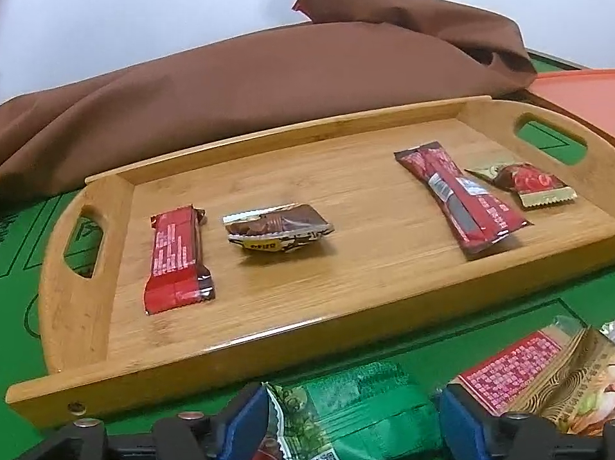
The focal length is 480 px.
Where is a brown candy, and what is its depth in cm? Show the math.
Pixel: (277, 230)
Edge pixels: (228, 236), (329, 222)
Span in pixels = sqrt((329 - 228)^2 + (236 - 222)^2) = 102 px
Physical span ≈ 5.5 cm
Depth = focal length * physical span / span in pixels = 480 * 5.5 / 102 = 25.9 cm
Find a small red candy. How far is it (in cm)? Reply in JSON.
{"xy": [531, 183], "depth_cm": 28.7}
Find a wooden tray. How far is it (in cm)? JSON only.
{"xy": [382, 290], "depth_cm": 20.1}
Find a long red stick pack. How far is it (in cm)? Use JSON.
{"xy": [462, 199], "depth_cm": 26.9}
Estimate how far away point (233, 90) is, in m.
0.439
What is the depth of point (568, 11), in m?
1.013
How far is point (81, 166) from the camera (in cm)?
40.2
